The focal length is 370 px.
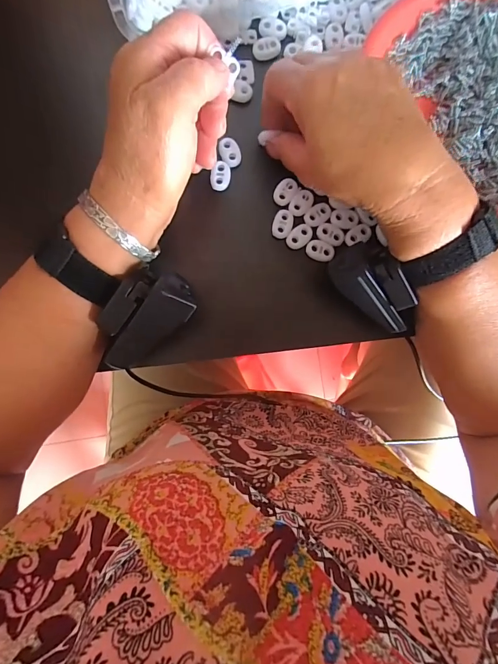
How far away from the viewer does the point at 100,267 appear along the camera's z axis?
21.1 cm

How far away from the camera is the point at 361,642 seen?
0.160m

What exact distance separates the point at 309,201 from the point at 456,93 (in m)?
0.146

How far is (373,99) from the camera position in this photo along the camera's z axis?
0.212 metres

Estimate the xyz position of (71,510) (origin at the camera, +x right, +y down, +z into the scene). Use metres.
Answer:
(-0.111, 0.112, 0.231)

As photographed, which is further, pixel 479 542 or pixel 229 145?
pixel 229 145

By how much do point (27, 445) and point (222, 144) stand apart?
0.869ft

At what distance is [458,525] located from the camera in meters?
0.211

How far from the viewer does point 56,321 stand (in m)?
0.218

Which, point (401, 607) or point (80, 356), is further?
point (80, 356)

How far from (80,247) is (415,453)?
39.0cm

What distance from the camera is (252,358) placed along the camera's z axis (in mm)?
1025

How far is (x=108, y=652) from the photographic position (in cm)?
13.7

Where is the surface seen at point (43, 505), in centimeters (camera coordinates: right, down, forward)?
(-12.6, 10.6, 22.6)

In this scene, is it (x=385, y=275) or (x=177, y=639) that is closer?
(x=177, y=639)

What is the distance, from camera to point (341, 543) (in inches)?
7.51

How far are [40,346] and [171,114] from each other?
148 millimetres

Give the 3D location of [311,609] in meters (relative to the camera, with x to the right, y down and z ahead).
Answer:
(0.028, 0.126, 0.169)

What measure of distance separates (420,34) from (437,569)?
1.215 feet

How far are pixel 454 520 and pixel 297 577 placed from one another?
10.3cm

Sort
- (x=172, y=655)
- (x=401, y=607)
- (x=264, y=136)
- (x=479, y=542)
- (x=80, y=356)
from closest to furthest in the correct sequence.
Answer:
(x=172, y=655), (x=401, y=607), (x=479, y=542), (x=80, y=356), (x=264, y=136)

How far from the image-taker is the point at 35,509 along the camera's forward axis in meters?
0.220

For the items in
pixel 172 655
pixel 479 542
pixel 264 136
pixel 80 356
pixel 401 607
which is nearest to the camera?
pixel 172 655
